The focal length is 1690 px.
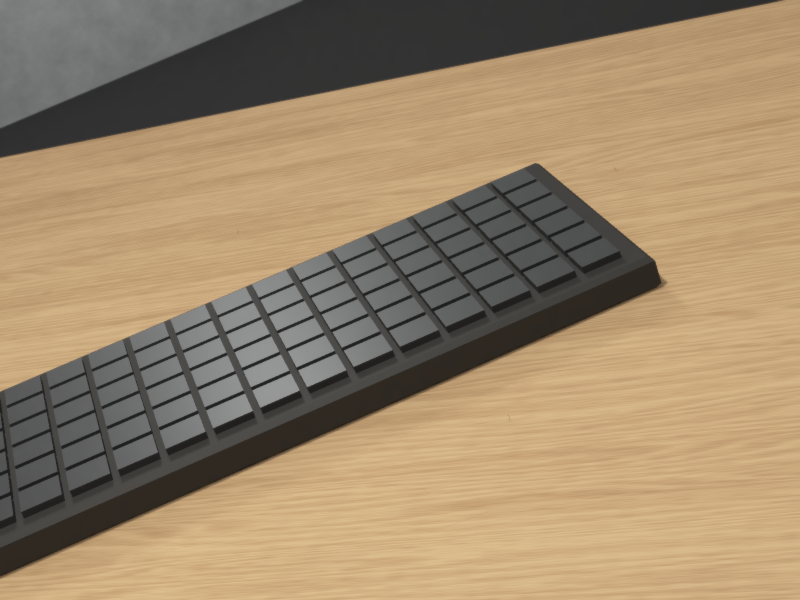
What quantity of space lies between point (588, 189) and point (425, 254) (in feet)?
0.298

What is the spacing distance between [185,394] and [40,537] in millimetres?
83

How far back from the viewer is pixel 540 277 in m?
0.649

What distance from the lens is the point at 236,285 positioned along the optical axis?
78.0 centimetres

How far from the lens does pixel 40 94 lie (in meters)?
3.635

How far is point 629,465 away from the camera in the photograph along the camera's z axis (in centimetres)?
54.9

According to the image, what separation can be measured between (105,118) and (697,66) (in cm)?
272.8

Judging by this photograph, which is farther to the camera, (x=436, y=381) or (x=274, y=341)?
(x=274, y=341)

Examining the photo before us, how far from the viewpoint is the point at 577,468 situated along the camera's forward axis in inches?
21.96

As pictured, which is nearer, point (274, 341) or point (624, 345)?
point (624, 345)

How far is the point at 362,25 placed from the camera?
3430 millimetres

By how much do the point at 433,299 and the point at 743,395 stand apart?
0.145m

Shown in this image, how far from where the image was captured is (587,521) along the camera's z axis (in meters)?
0.530

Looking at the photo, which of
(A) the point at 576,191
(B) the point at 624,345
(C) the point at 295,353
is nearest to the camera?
(B) the point at 624,345

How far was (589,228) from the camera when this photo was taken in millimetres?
672

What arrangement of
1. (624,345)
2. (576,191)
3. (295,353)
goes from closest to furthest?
1. (624,345)
2. (295,353)
3. (576,191)

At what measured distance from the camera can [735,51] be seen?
0.832 meters

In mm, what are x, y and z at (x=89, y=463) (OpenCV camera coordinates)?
(-116, 61, 635)

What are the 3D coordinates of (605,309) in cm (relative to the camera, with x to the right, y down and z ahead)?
(7.8, 0.4, 64.5)

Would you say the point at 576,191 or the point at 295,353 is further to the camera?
the point at 576,191

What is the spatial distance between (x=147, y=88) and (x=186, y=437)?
117.37 inches

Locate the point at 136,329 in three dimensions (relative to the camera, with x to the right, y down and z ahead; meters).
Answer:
(-0.120, 0.013, 0.773)

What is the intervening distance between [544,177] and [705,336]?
15.6cm
